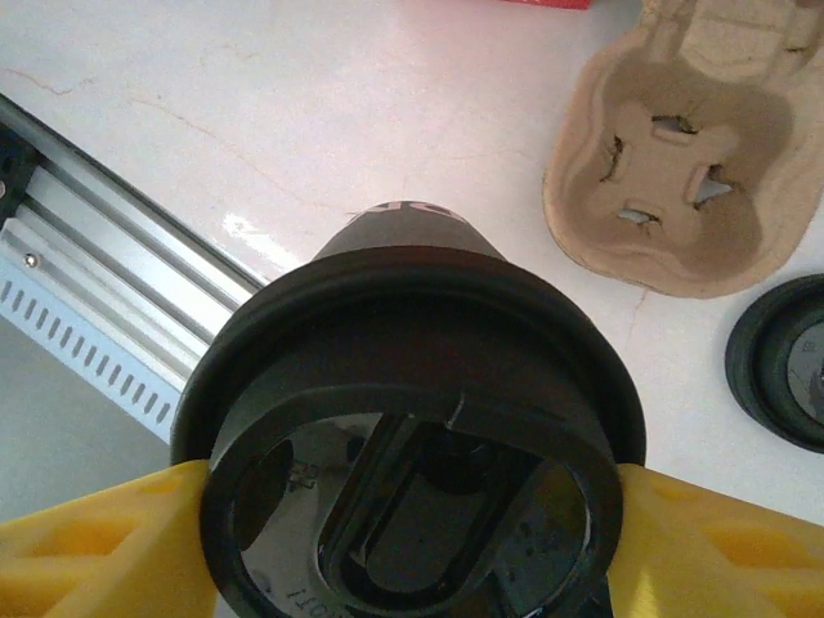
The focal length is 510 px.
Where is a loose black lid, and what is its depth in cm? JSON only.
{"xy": [779, 361], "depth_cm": 24.2}
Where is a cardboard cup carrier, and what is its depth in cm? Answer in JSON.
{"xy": [683, 142], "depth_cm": 24.0}
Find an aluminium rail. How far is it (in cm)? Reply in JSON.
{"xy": [90, 245], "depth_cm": 33.5}
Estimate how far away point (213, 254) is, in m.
0.319
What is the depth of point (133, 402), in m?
0.351
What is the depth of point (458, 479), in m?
0.076
